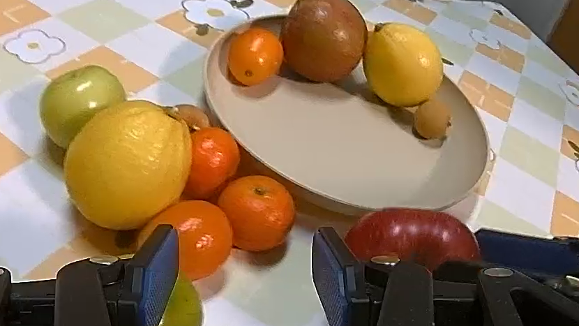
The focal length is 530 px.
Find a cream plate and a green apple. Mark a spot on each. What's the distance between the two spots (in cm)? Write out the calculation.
Cream plate: at (336, 142), depth ≈ 30.9 cm
Green apple: at (77, 94), depth ≈ 23.9 cm
Difference in the image plane ≈ 13.6 cm
Depth difference = 30.9 - 23.9 = 7.0 cm
Distance = √(difference in the image plane² + depth difference²) = √(13.6² + 7.0²) = 15.3 cm
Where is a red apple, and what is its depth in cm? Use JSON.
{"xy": [425, 236], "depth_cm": 19.4}
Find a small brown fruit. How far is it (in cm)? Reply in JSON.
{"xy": [433, 116], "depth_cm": 31.9}
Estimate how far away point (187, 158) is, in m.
0.219
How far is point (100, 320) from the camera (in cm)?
7.9
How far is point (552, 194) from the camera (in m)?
0.316
